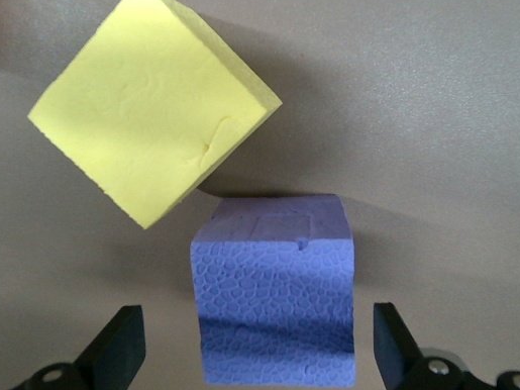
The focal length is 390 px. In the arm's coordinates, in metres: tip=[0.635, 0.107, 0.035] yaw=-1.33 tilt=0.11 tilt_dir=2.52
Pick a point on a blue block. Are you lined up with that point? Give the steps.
Blue block: pixel (273, 260)
Where the gripper would land: (259, 308)
Error right in the image: about 0.009 m
Error up in the image: about 0.032 m
Image right, in the arm's axes = (cos(yaw), sin(yaw)) = (cos(-1.33), sin(-1.33)) = (0.238, -0.971)
Image up, in the arm's axes = (-sin(yaw), cos(yaw)) = (0.971, 0.238)
Move = error right * image right + error up * image up = 0.009 * (0.238, -0.971) + 0.032 * (0.971, 0.238) = (0.033, -0.001) m
Goal = tip + move = (0.635, 0.107) + (0.033, -0.001) = (0.668, 0.106) m
Length of the move = sqrt(0.033^2 + (-0.001)^2) = 0.033 m
Lined up (within 0.02 m)? 0.033 >= 0.02, so no
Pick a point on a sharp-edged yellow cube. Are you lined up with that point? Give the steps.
Sharp-edged yellow cube: pixel (156, 101)
Where the gripper would land: (259, 308)
Error right in the image: about -0.030 m
Error up in the image: about 0.087 m
Image right, in the arm's axes = (cos(yaw), sin(yaw)) = (cos(-1.33), sin(-1.33)) = (0.238, -0.971)
Image up, in the arm's axes = (-sin(yaw), cos(yaw)) = (0.971, 0.238)
Move = error right * image right + error up * image up = -0.030 * (0.238, -0.971) + 0.087 * (0.971, 0.238) = (0.077, 0.050) m
Goal = tip + move = (0.635, 0.107) + (0.077, 0.050) = (0.712, 0.157) m
Length of the move = sqrt(0.077^2 + 0.050^2) = 0.092 m
Lined up (within 0.02 m)? 0.092 >= 0.02, so no
